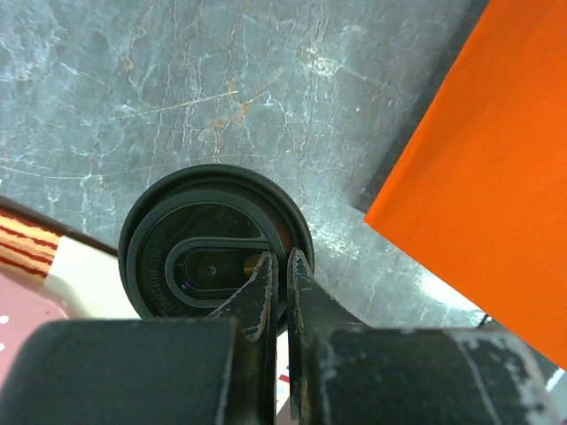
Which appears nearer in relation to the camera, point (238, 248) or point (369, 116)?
point (238, 248)

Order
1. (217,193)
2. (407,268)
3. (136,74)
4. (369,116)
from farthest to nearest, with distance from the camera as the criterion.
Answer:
(407,268) → (369,116) → (136,74) → (217,193)

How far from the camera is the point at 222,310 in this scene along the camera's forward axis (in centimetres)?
8.6

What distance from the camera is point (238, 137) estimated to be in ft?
0.85

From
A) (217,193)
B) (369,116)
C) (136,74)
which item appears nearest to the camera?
(217,193)

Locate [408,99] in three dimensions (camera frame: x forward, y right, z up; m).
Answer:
(0.271, 0.094, 0.090)

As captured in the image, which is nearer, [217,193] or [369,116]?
[217,193]

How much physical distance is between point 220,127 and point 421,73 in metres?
0.16

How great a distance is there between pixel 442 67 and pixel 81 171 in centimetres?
28.4

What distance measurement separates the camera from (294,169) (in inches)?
10.77

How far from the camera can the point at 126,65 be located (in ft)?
0.77

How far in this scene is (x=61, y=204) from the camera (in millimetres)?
255

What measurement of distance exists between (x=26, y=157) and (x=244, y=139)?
15.4 centimetres

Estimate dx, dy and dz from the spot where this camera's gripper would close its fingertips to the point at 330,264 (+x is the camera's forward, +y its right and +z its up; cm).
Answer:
(15.2, 3.8, -2.5)

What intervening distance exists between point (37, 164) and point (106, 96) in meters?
0.07

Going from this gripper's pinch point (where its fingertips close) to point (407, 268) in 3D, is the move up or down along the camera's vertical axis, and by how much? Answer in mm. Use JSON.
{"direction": "down", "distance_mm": 31}

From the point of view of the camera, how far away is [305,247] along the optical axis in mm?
155

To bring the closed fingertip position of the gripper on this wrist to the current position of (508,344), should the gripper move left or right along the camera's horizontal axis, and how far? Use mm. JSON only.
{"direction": "right", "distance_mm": 23}

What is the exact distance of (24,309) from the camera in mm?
261

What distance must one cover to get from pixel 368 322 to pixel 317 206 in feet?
0.41

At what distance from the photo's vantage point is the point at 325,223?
290mm

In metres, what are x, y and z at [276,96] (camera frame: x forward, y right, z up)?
(0.256, -0.009, 0.086)

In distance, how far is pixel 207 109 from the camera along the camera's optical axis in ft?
0.83

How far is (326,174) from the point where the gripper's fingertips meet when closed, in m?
0.14

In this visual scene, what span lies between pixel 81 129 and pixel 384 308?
28.9 cm

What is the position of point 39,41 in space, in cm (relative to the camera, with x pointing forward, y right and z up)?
(22.5, -16.3, 11.3)

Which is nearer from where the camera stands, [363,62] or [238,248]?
[238,248]
